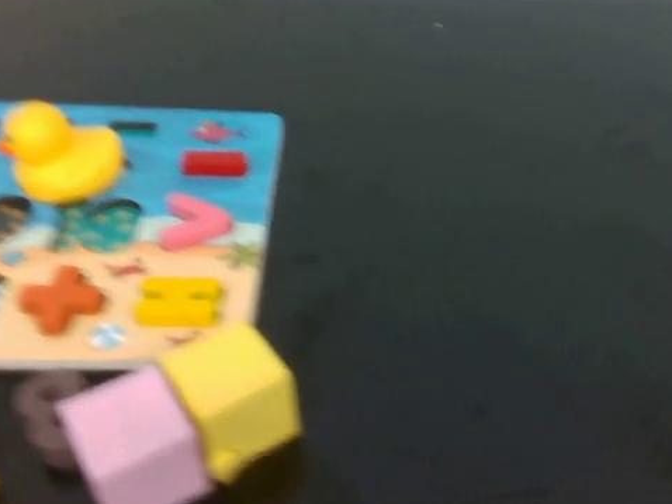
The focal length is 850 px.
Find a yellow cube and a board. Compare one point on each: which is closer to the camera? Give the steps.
Yellow cube: at (231, 380), depth: about 28.8 cm
Board: at (106, 240), depth: about 38.0 cm
Comparison: 28.8 < 38.0
Closer to the camera: yellow cube
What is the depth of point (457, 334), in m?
0.352
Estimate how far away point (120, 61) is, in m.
0.491
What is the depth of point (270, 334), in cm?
34.8
